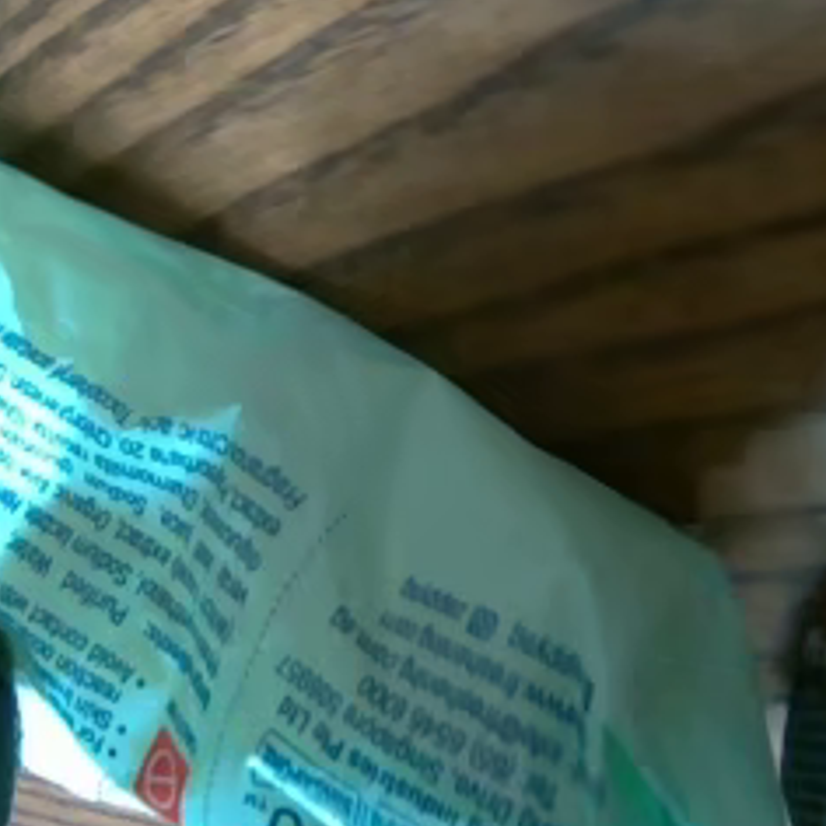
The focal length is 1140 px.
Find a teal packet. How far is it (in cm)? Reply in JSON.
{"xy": [383, 659], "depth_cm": 8.8}
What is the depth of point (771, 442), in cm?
8.9
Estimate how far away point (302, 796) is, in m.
0.086
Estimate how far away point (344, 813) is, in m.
0.085
